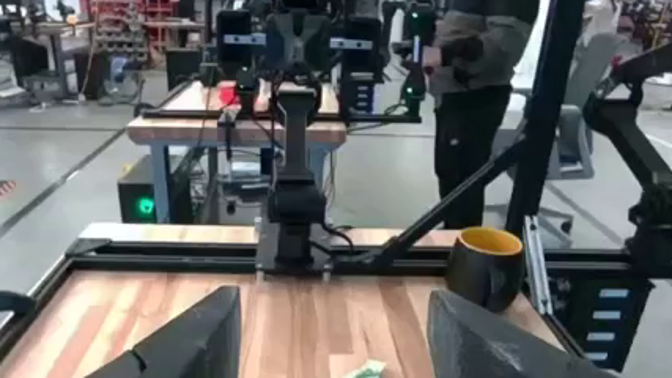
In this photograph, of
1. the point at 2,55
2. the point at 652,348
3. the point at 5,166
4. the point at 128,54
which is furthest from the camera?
the point at 2,55

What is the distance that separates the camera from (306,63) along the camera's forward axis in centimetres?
56.1

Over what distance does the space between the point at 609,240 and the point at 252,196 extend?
1948 mm

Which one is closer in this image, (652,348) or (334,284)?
(334,284)

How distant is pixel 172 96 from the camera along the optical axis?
2172 mm

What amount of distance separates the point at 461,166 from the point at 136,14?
11.974 feet

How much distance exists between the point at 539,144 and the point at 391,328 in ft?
1.103

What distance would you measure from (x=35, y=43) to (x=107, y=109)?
33.71 inches

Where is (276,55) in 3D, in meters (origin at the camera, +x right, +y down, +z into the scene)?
(-0.069, -0.148, 0.582)

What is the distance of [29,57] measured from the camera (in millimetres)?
4616

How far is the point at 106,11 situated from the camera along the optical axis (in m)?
4.453

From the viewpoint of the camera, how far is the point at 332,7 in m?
0.614

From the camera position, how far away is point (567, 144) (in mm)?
2544

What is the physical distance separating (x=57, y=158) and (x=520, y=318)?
4031mm

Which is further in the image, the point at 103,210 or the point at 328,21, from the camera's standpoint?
the point at 103,210

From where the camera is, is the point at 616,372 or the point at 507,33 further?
the point at 507,33

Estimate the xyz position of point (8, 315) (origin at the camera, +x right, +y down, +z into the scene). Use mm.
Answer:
(-444, 171, 643)

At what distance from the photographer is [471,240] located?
2.412 feet

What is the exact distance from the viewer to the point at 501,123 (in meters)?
1.901

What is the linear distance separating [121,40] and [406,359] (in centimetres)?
463.5

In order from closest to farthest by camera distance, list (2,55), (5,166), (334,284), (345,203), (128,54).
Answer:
(334,284) < (345,203) < (5,166) < (128,54) < (2,55)

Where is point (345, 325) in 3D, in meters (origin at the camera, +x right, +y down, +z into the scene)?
(0.012, 0.187, 0.690)

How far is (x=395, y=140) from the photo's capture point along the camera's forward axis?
4.314 m
